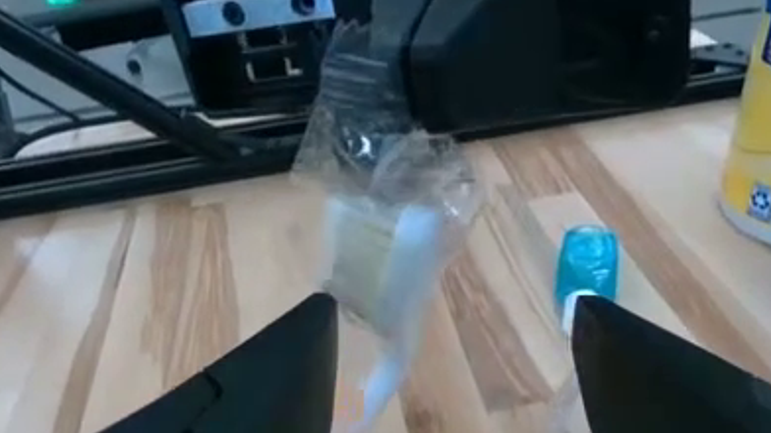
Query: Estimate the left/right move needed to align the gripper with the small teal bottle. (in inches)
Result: 4 in right
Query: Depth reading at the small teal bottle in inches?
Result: 16 in
